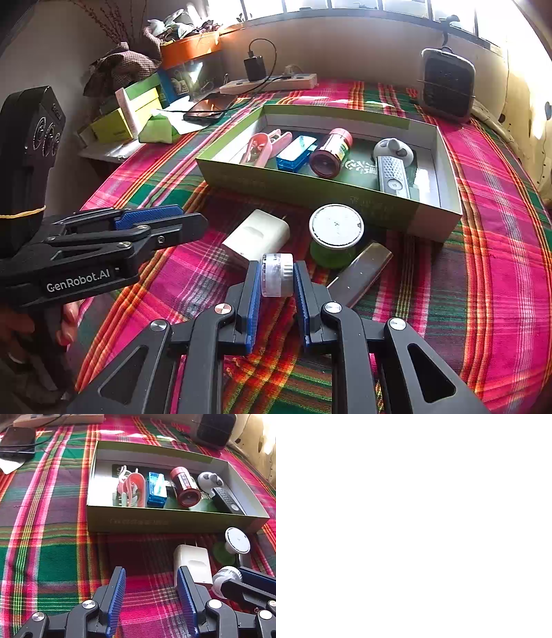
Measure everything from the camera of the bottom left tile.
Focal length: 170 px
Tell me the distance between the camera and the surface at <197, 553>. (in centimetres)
15.3cm
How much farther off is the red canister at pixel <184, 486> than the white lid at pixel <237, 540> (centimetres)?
4.3cm
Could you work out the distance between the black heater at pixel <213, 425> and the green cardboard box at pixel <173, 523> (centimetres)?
36.9cm
